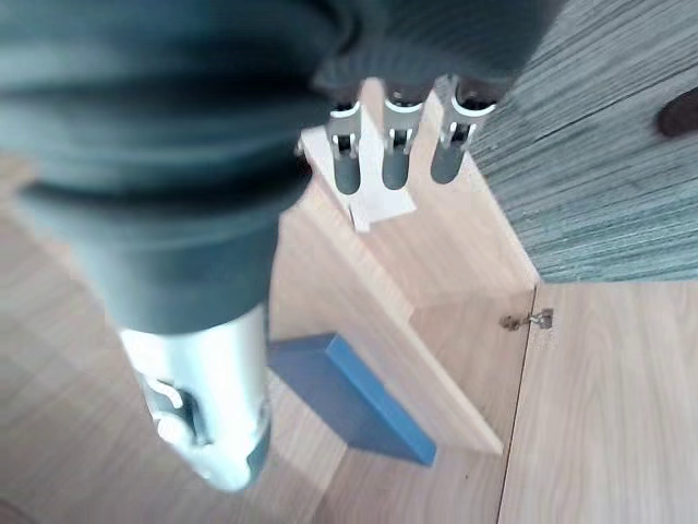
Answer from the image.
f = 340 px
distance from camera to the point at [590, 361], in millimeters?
around 443 mm
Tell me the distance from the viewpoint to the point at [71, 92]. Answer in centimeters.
around 4.9 cm
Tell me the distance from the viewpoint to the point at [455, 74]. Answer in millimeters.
around 74 mm
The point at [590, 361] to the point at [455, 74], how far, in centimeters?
around 50.1 cm
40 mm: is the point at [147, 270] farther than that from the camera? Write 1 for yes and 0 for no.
1
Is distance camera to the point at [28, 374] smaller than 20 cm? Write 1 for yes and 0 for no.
0
